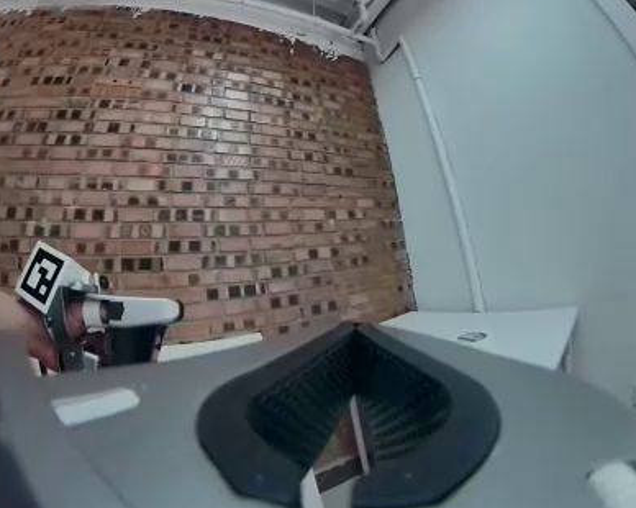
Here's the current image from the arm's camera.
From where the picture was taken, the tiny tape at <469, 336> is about 0.654 m away.
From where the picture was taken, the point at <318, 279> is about 1.120 m away.
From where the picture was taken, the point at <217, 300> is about 0.947 m away.
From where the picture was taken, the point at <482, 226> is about 0.908 m away.
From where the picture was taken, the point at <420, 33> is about 0.992 m away.
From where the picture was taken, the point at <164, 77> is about 0.905 m away.
